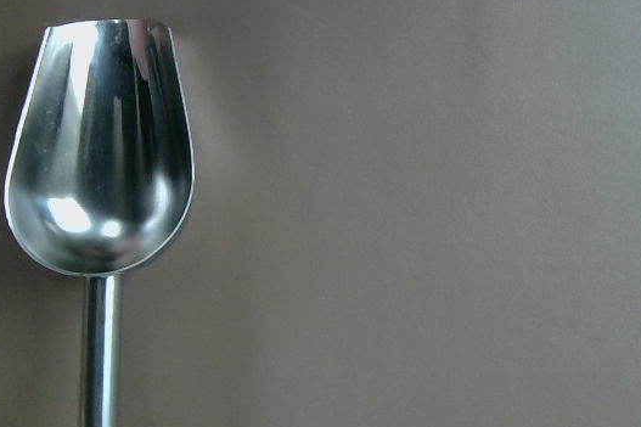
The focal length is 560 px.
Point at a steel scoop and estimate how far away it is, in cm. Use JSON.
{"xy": [101, 173], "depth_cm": 30.8}
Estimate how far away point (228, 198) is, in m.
0.328
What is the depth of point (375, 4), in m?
0.329
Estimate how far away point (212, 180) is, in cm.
32.8
